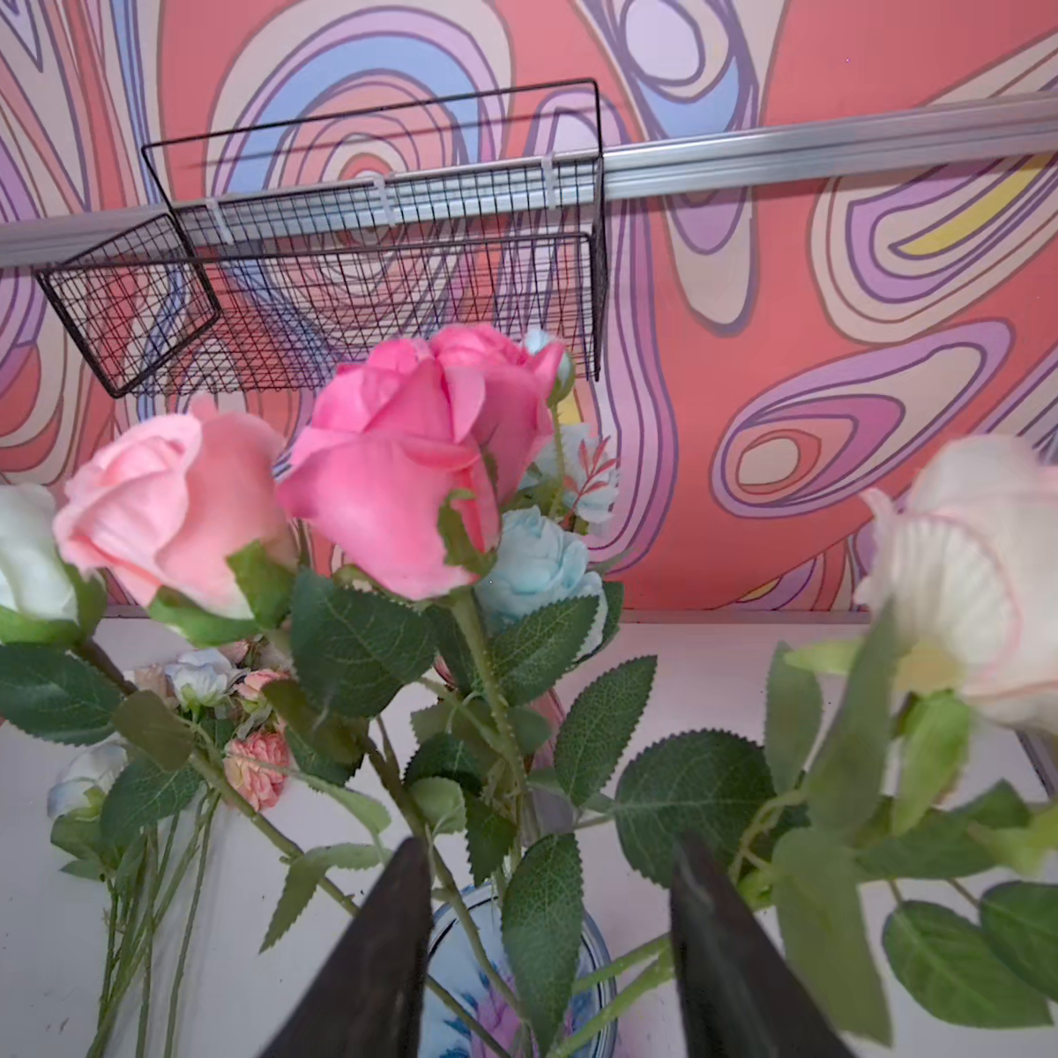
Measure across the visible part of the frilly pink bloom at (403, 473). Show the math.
Actual size ≈ 7.3 cm
Opposite edges: (358, 565), (475, 328)
Apparent size = sqrt((475 - 358)^2 + (565 - 328)^2) = 264 px
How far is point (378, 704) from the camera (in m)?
0.182
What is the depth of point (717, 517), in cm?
65.5
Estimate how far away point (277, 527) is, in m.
0.159
